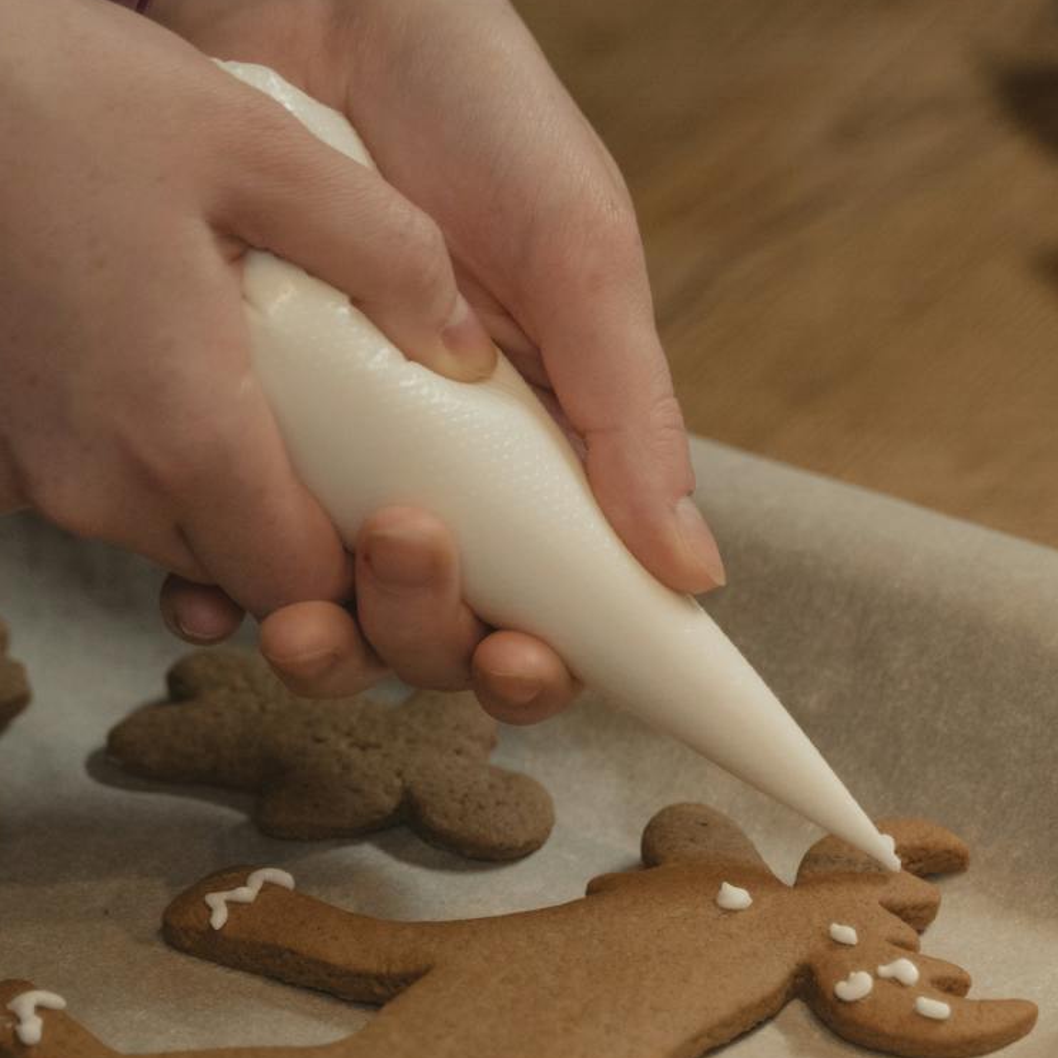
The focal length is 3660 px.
Input: Range to the gingerbread cookie located at [525, 1003] in cm? Number only.
Output: 50.3
Input: Range to the piping bag located at [514, 515] in cm? Number only.
Output: 50.5
Input: Range to the point at [130, 472] in cm? Number only.
Output: 50.3
Input: Range to the point at [261, 536] in cm? Number only.
Output: 50.7
Input: Range to the point at [381, 599] in cm? Number only.
Output: 50.8
